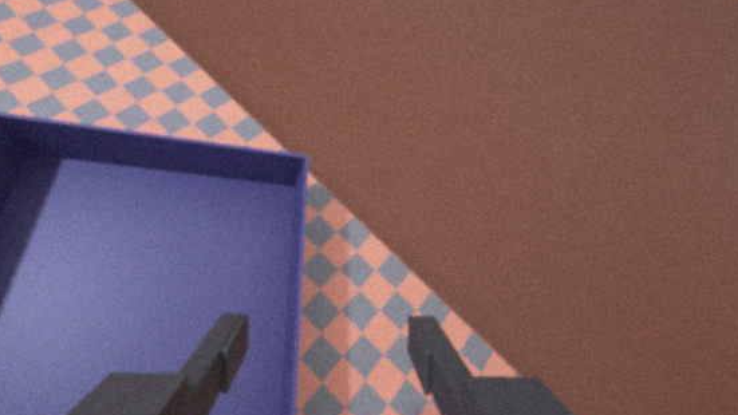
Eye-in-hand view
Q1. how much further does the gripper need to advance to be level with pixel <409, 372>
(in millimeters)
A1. 146 millimeters.

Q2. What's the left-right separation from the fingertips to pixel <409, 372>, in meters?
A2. 0.060 meters to the right.

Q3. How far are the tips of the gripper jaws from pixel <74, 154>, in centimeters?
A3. 26.2 centimeters.

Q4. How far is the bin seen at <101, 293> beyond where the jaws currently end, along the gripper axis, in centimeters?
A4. 11.9 centimeters.

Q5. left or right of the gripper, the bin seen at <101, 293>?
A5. Left.

